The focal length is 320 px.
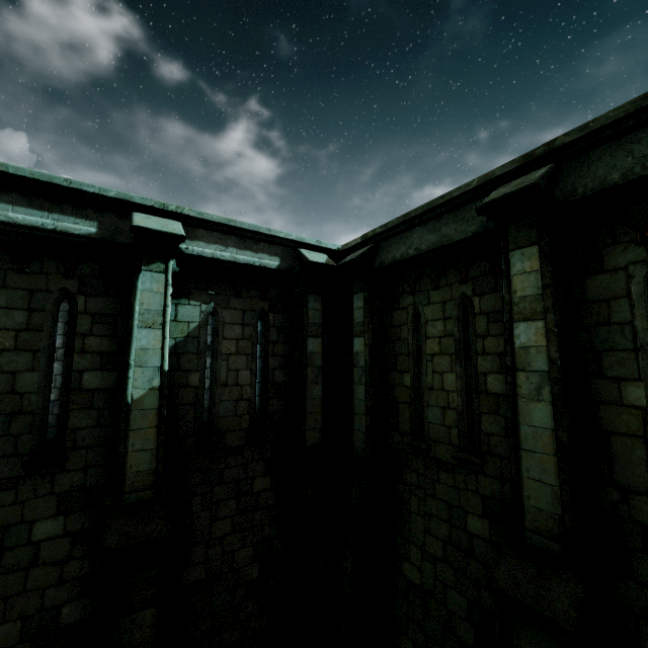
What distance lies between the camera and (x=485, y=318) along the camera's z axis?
4910 mm

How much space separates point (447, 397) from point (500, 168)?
11.5 feet

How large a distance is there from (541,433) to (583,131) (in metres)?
3.50

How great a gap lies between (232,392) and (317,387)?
171 cm

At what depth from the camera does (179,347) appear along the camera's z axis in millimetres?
5828

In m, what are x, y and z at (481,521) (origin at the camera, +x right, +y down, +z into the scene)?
(2.29, 2.88, 4.71)

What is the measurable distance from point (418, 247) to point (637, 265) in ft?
9.61

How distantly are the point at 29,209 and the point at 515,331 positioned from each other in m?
6.95

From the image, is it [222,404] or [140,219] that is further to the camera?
[222,404]

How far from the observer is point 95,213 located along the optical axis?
5141 mm

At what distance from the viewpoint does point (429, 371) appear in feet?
18.7

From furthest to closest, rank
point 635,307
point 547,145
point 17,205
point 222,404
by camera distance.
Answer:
point 222,404 → point 17,205 → point 547,145 → point 635,307

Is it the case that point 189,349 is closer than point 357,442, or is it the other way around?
point 189,349

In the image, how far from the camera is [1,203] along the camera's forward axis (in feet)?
14.9

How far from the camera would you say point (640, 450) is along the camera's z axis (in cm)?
340

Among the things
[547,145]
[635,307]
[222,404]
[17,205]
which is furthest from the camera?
[222,404]

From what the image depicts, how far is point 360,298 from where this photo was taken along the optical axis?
671 cm

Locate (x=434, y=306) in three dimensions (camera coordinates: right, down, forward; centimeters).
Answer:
(195, -31, 570)

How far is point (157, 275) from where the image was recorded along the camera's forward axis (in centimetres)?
532

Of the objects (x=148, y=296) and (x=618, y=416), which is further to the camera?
(x=148, y=296)

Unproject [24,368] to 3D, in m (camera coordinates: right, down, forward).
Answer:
(-4.31, 0.64, 4.67)

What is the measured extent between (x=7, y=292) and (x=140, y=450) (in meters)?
2.96

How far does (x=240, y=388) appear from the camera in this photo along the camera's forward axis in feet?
20.9
